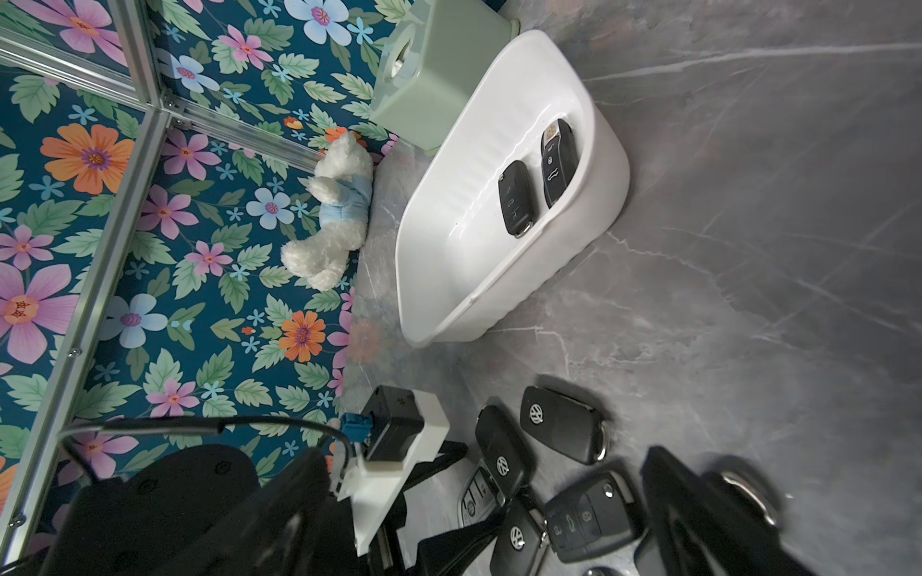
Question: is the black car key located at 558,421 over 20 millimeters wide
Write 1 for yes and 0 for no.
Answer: 1

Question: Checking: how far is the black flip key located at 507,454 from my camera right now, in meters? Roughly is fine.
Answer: 0.24 meters

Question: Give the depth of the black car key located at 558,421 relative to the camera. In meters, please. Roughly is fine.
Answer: 0.21 meters

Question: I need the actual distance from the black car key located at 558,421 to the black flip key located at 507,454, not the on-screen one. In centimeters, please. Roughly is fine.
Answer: 6 centimeters

